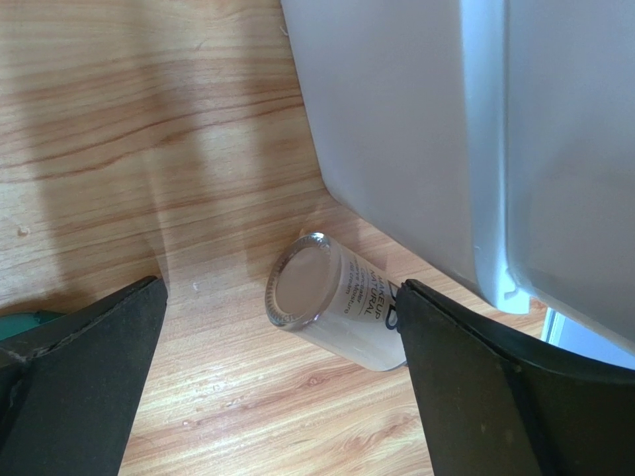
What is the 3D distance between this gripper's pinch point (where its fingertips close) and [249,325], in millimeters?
31

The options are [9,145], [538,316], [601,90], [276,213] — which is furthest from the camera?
[538,316]

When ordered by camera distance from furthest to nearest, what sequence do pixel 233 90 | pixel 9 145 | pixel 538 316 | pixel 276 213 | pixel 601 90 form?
1. pixel 538 316
2. pixel 276 213
3. pixel 233 90
4. pixel 9 145
5. pixel 601 90

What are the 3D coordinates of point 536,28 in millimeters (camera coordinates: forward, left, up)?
(74, -36, 35)

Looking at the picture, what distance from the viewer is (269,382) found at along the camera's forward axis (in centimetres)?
18.7

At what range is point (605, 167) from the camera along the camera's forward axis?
0.074 m

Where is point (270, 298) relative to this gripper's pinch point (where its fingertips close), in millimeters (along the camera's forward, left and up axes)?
(8, 1, -6)

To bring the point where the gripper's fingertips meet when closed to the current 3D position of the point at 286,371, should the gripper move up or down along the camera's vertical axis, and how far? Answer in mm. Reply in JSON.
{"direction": "down", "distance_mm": 42}

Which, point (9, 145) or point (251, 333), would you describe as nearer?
point (9, 145)

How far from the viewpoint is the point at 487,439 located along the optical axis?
0.289 ft

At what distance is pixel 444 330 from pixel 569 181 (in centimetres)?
4.6

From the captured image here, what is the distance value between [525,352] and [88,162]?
0.122 metres

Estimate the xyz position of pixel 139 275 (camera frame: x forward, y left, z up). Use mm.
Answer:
(142, 61, -13)

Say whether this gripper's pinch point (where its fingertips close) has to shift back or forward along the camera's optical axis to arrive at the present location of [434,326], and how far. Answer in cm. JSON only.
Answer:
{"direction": "back", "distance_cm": 3.3}

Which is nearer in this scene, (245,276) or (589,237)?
(589,237)

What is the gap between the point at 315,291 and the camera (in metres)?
0.143

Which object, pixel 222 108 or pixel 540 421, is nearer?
pixel 540 421

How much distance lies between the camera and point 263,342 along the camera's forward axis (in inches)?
6.95

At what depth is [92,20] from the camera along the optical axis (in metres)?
0.108

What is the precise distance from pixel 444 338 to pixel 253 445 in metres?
0.130

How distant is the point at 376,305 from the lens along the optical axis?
148 millimetres

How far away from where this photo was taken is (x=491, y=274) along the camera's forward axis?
103 millimetres

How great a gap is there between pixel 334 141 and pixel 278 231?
4.1 centimetres

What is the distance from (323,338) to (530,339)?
0.067 metres

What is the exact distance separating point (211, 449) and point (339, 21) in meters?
0.178

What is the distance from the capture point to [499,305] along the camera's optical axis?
107 millimetres

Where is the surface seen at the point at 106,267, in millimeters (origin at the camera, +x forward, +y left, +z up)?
(135, 70, -10)
